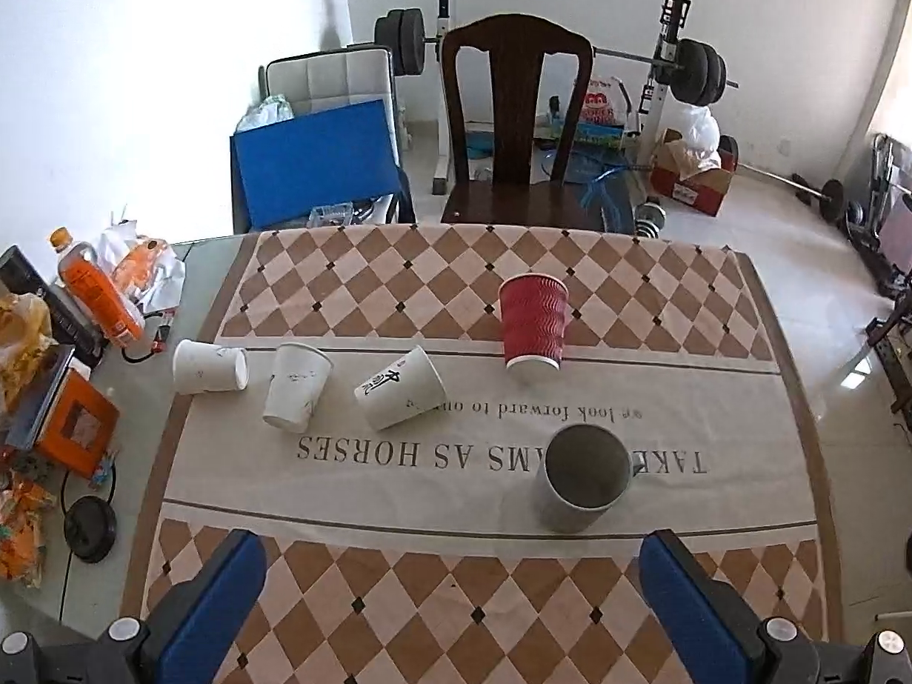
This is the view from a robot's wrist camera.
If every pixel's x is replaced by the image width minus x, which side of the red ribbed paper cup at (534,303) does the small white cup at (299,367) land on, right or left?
right
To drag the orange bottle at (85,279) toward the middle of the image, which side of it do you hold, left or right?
right
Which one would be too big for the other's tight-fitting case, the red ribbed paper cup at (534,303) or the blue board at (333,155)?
the blue board
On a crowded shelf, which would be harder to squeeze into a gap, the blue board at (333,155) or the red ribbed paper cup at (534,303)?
the blue board
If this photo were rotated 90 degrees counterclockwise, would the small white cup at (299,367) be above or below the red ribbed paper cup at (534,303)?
below
